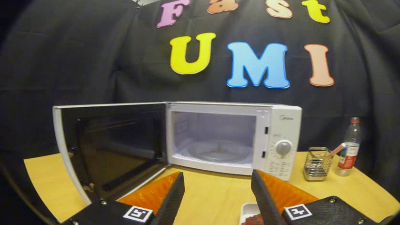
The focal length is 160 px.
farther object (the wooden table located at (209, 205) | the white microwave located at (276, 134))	The white microwave
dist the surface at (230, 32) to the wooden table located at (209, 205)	95 cm
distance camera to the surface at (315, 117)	63 cm
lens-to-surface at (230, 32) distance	80 cm
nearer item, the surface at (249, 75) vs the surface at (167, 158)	The surface at (167, 158)
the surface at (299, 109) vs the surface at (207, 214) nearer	The surface at (207, 214)
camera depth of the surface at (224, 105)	39 cm
